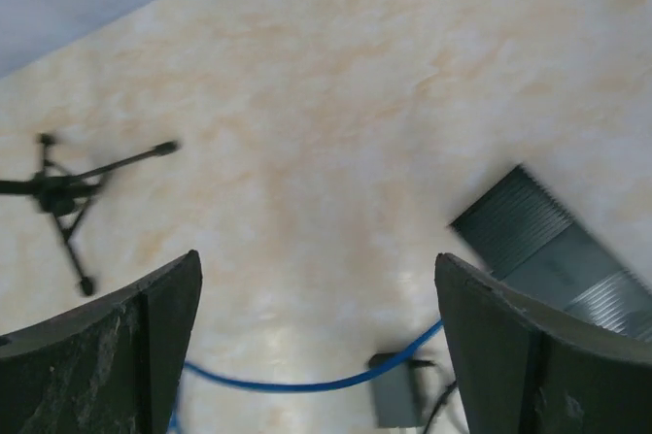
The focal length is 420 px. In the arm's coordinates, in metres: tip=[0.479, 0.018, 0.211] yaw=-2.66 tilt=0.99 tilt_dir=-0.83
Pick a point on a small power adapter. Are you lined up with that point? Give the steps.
Small power adapter: pixel (395, 385)
Where the gripper would land if lowered straight down: (412, 247)
Offset right in the picture ~ -0.011 m
Offset up in the picture ~ -0.103 m
Picture right, in the arm's axes = (cos(yaw), sin(yaw)) = (cos(-2.66), sin(-2.66)) = (-0.886, -0.463)
Picture up, in the arm's axes = (-sin(yaw), cos(yaw)) = (0.463, -0.886)
Move = offset right * picture right + offset up * picture up = -0.011 * (-0.886, -0.463) + (-0.103) * (0.463, -0.886) = (-0.038, 0.096) m
Goal = tip + move = (0.479, 0.018) + (-0.038, 0.096) = (0.441, 0.114) m
Length of the move = sqrt((-0.038)**2 + 0.096**2) = 0.103 m
Lined up (within 0.02 m)? 0.103 >= 0.02, so no
